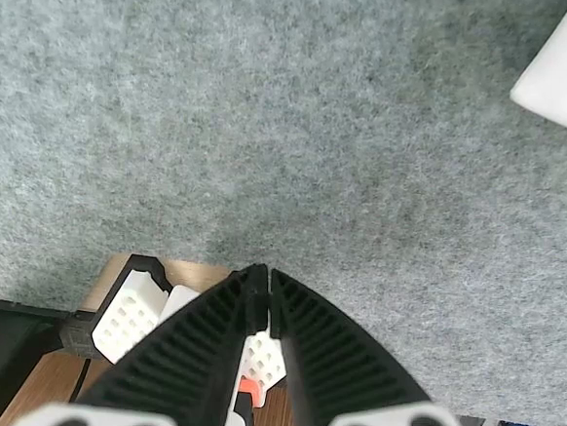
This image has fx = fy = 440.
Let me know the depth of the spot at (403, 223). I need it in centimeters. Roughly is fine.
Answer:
19 centimeters
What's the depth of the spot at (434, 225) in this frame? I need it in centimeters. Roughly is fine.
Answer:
19 centimeters
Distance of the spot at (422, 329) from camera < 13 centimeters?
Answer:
No
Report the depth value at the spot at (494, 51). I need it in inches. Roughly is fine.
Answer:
6 inches
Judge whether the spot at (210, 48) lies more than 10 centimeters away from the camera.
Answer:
Yes
